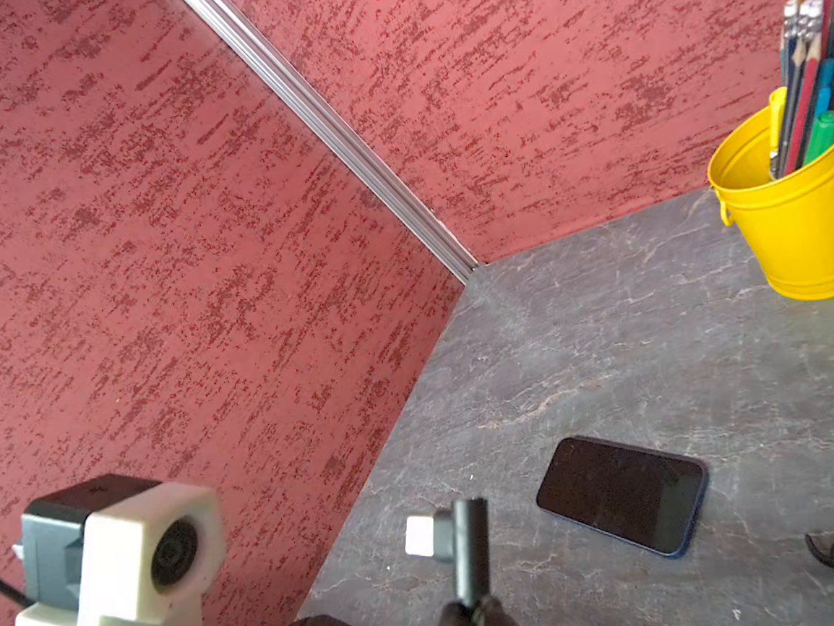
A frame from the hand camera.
**How far should the jaws open to grab the blue-edged phone at pixel (632, 491)? Answer in inches. Roughly is fine.**
3 in.

**Depth to the blue-edged phone at pixel (632, 491), please. Answer in inches. Roughly is fine.**
16 in.

